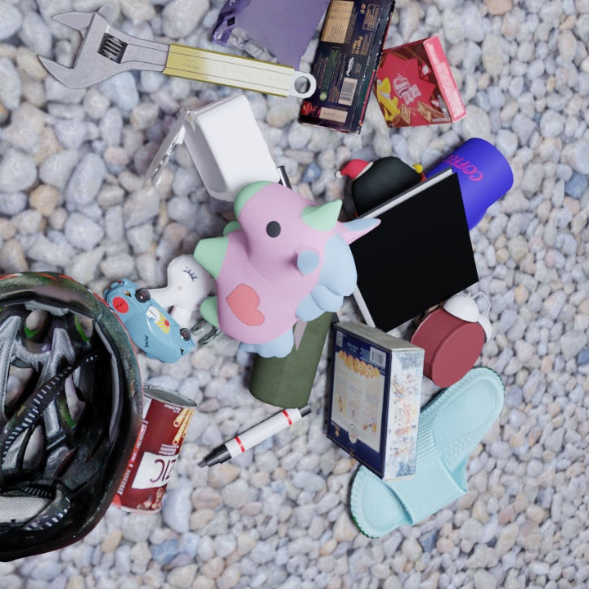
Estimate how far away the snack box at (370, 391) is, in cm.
84.7
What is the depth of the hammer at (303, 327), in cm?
89.1
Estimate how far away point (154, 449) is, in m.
0.767
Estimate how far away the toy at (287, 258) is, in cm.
73.8
